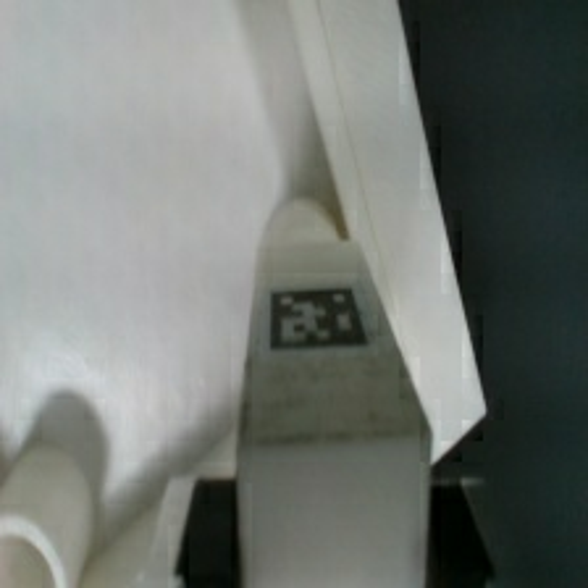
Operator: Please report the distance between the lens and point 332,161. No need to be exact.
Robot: 5 inches
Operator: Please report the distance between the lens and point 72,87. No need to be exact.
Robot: 5 inches
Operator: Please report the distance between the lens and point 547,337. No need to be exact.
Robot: 7 inches
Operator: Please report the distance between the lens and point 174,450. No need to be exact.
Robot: 7 inches
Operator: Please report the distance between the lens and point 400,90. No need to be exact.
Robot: 5 inches
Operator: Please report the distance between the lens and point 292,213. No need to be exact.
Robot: 6 inches
